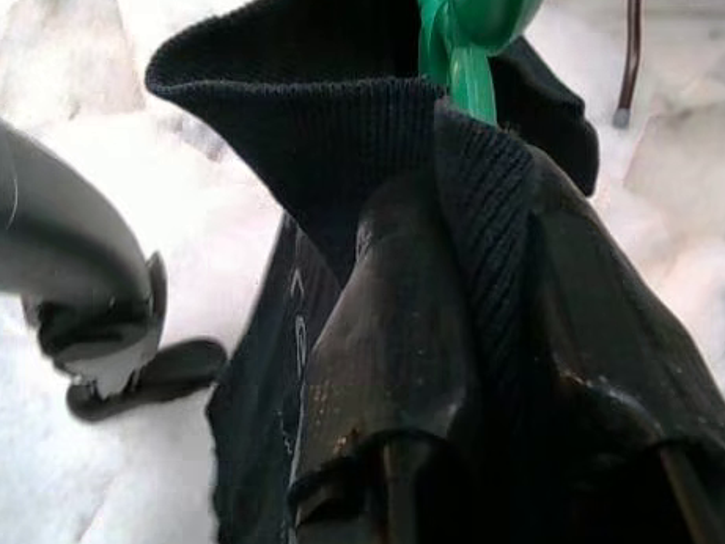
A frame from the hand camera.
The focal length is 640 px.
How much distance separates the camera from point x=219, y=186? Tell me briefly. Somewhere near 96.2cm.
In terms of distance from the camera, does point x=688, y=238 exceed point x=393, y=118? yes
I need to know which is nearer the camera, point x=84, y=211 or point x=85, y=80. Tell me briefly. Closer: point x=84, y=211
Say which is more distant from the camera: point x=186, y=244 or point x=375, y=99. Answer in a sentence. Point x=186, y=244 is further.
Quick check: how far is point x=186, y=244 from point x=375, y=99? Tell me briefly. About 86.6cm, straight-line.
